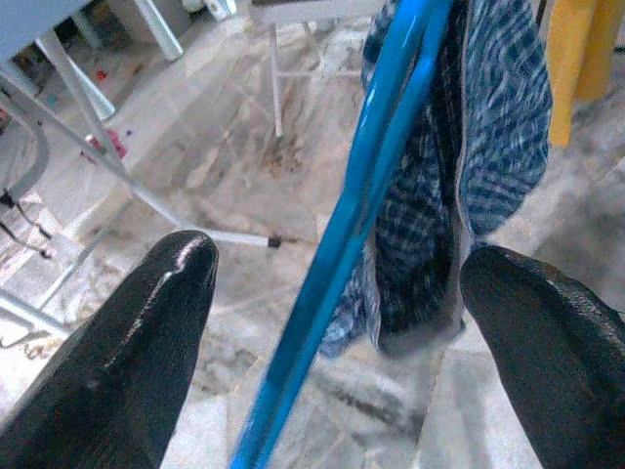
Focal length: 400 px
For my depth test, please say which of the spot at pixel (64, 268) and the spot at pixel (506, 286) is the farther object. the spot at pixel (64, 268)
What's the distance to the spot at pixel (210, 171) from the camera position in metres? 1.269m
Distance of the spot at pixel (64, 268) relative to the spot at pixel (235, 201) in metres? 0.545m
